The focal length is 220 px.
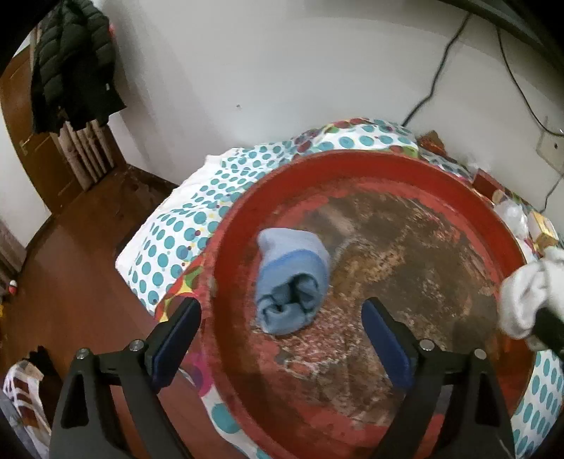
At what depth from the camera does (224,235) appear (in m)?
0.164

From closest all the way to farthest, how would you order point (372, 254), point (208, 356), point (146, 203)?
point (208, 356) < point (372, 254) < point (146, 203)

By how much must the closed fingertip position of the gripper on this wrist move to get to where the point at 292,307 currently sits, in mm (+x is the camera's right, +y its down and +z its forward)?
(8, 9, 5)

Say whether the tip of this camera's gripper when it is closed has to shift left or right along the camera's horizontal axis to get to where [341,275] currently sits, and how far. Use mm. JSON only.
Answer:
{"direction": "right", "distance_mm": 51}

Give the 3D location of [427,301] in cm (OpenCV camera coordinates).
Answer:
(12.6, 5.3, 15.2)

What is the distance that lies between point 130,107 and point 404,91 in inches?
53.70

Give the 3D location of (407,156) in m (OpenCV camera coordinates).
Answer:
(0.161, -0.106, 0.229)

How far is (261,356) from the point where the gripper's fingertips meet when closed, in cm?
5.0

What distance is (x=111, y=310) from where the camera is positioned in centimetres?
83.2

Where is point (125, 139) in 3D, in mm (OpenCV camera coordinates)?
(-1214, -778, 1244)

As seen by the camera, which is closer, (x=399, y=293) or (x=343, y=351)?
(x=343, y=351)

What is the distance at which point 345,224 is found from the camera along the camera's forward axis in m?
0.213

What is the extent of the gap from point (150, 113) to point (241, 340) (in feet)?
3.776

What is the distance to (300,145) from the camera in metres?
0.386

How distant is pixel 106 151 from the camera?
161.0cm

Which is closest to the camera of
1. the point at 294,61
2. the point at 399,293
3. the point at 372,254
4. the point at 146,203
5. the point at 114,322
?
the point at 399,293

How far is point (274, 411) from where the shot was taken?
0.110 meters

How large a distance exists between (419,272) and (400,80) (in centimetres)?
35.2

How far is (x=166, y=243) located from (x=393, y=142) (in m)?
0.421

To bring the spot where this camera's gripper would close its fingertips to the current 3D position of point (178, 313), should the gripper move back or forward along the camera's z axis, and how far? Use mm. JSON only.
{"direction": "back", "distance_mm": 41}

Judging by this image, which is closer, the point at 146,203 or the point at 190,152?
the point at 190,152

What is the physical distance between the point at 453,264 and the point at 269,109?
0.531m

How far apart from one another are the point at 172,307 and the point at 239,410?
113mm

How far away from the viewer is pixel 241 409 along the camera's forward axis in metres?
0.085

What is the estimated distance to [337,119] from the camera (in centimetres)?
41.7

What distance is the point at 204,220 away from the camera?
36.6 cm

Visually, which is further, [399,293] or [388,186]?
[388,186]
